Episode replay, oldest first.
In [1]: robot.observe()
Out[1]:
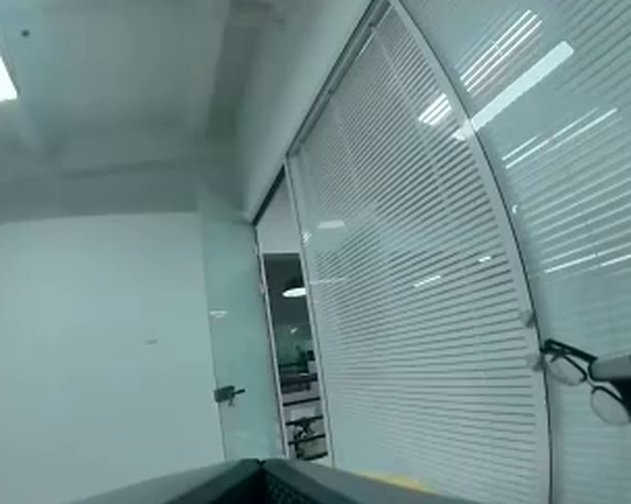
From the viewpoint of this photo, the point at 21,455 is 131cm away.
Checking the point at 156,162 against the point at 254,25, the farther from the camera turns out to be the point at 156,162.
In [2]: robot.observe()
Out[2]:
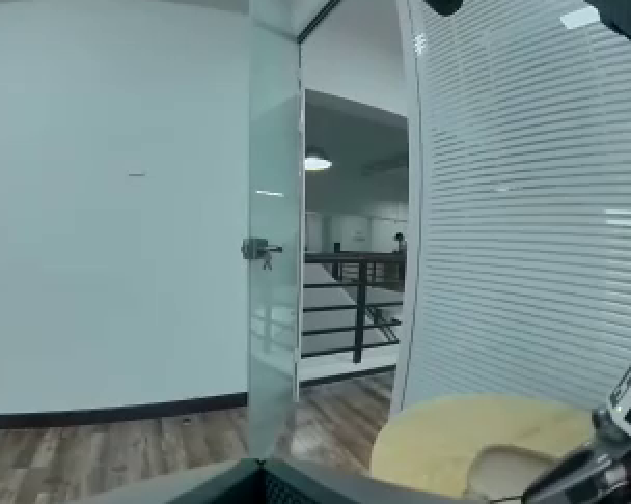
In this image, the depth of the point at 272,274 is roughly 114cm.
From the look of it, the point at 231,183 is 172cm from the camera.
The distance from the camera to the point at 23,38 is 110cm.
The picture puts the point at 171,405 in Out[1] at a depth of 195cm.
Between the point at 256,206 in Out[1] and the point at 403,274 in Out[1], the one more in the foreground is the point at 403,274 in Out[1].
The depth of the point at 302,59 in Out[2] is 198cm.
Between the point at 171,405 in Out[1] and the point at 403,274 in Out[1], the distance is 191cm.
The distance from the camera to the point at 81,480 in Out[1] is 146cm.
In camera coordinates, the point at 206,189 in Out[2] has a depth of 165cm.
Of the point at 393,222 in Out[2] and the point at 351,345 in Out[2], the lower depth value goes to the point at 351,345 in Out[2].
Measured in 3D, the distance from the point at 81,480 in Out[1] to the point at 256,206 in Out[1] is 248cm.
